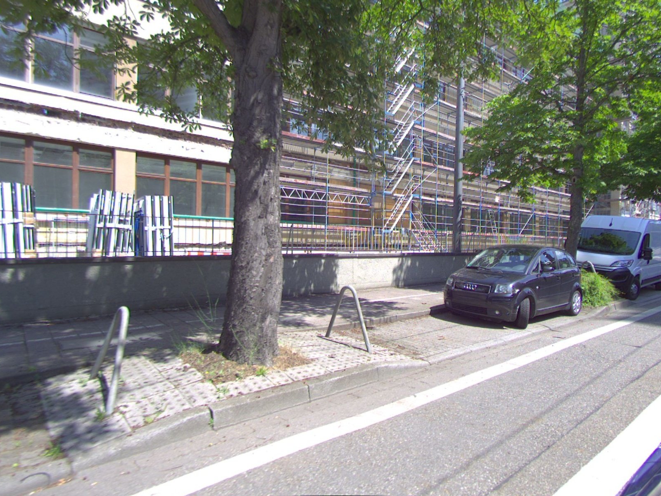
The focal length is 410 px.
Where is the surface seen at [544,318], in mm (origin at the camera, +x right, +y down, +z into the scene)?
(4486, 1421, 8469)

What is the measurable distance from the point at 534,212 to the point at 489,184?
520 centimetres

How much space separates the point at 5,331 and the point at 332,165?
58.4 feet

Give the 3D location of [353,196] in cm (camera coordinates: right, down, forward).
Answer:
(131, -282, 2310)

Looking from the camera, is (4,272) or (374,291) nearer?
(4,272)

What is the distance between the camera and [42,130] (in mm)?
14225

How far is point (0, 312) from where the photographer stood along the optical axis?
257 inches

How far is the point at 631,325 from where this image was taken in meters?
7.72

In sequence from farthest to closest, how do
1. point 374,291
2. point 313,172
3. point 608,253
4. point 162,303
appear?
1. point 313,172
2. point 608,253
3. point 374,291
4. point 162,303

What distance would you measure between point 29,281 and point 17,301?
1.06ft

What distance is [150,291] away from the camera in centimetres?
790

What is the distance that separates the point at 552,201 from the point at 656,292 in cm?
2855

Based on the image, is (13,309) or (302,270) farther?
(302,270)

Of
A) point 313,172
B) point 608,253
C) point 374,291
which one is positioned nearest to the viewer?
point 374,291

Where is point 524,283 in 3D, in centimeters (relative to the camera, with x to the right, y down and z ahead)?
(361, 63, 753)

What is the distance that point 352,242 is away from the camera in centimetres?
2315

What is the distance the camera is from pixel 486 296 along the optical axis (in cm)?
748

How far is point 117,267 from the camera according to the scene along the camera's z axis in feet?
24.7

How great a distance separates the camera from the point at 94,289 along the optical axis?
731cm

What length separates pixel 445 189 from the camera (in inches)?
1118

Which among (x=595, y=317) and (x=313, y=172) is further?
(x=313, y=172)

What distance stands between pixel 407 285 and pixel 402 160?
40.6 ft

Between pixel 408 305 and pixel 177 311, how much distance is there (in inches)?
184
